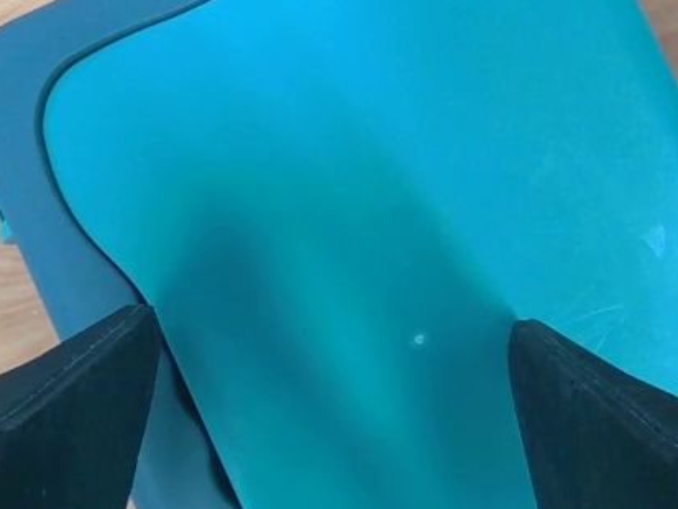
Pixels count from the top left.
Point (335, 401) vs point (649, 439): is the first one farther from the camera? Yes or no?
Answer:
yes
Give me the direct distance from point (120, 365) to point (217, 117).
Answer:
~58 millimetres
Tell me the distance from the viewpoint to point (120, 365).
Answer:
~126 millimetres
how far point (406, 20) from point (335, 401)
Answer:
~83 millimetres
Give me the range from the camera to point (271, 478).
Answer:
~153 millimetres
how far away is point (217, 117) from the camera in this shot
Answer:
~153 millimetres
